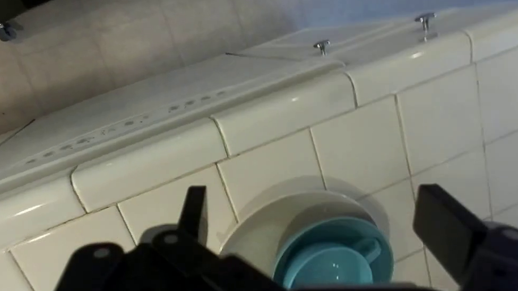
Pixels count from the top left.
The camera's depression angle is 68°.
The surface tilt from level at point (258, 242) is 10°.
